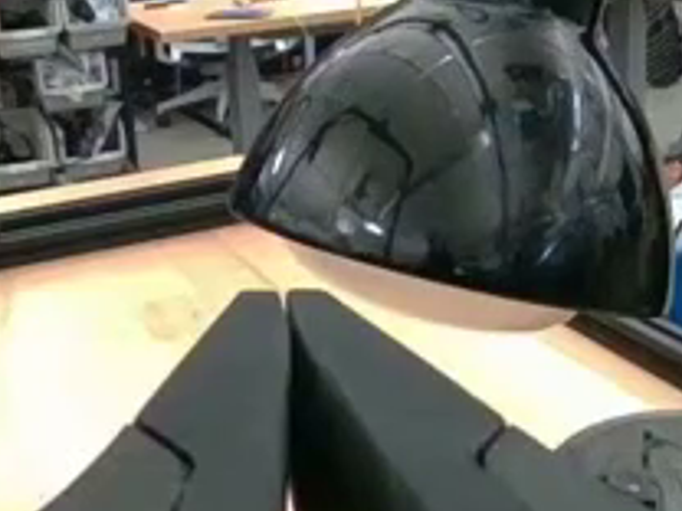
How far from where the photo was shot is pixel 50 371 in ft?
1.873

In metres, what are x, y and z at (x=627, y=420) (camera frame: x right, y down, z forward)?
(0.111, 0.064, 0.455)

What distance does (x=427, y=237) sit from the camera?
0.262m

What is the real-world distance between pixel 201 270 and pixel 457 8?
0.441 meters

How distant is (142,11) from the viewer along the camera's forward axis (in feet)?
8.623

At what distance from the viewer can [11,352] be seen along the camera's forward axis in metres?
0.594

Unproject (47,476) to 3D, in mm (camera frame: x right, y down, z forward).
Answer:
(-132, 99, 474)

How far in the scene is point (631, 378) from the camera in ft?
1.783

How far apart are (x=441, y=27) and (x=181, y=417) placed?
0.218 metres

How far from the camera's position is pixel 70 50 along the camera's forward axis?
2.157 m

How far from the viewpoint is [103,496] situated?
65 millimetres

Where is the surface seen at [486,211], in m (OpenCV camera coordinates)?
(0.033, -0.011, 0.259)

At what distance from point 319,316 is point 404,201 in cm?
16.8

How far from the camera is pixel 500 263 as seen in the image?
259 mm

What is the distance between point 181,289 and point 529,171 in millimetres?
439

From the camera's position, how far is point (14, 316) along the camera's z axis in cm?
64.3
